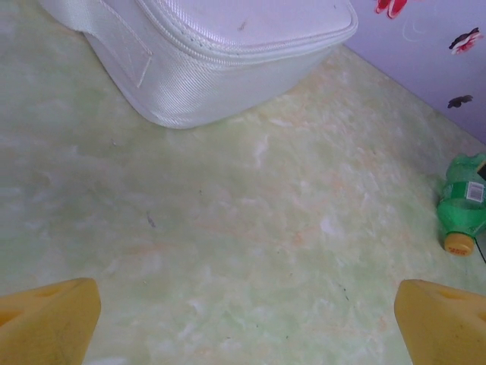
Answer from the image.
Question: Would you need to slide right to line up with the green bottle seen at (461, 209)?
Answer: Yep

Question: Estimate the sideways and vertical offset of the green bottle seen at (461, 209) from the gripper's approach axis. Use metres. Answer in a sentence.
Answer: Aligning the claw with the green bottle seen at (461, 209) in the gripper's own frame takes 0.278 m to the right and 0.145 m down.

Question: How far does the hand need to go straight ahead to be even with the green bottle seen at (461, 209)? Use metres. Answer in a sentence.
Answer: Along the gripper's pointing direction, the green bottle seen at (461, 209) lies ahead of the fingertips by 0.255 m.

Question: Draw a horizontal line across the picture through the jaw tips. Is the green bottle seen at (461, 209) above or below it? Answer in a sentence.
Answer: The green bottle seen at (461, 209) appears above the jaw tips in the picture.

